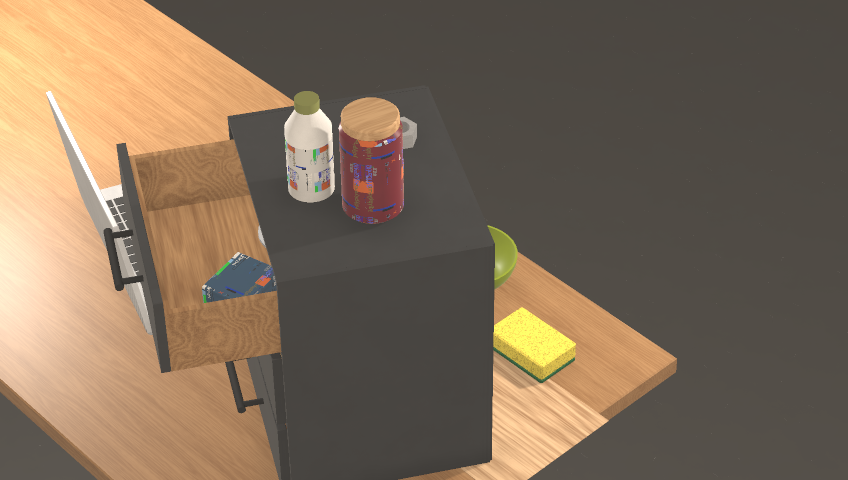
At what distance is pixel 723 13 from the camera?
5.010 meters

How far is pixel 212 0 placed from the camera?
507.3 centimetres

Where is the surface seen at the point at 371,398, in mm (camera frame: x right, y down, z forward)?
(-65, 195, 2625)

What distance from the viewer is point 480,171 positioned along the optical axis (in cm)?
456.6

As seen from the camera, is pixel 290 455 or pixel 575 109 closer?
pixel 290 455

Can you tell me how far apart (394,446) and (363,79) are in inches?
87.68

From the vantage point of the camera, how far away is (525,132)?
4669 millimetres

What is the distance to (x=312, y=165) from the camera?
2541 mm

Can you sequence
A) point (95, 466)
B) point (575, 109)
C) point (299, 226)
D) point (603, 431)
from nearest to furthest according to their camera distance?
point (299, 226), point (95, 466), point (603, 431), point (575, 109)

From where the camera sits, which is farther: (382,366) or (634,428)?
(634,428)

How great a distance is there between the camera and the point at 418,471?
8.955ft

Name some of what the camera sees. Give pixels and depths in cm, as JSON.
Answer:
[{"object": "box", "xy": [239, 279], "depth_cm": 260.7}, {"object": "sponge", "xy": [533, 345], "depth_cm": 287.1}]

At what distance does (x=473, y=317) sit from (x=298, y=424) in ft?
0.841

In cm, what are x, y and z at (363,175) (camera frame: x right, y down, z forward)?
(-7.1, -7.5, 249.1)

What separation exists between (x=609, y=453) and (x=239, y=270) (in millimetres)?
1471

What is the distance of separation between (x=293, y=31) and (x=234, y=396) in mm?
2322

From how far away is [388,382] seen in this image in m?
2.614

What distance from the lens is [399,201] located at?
2.539 meters
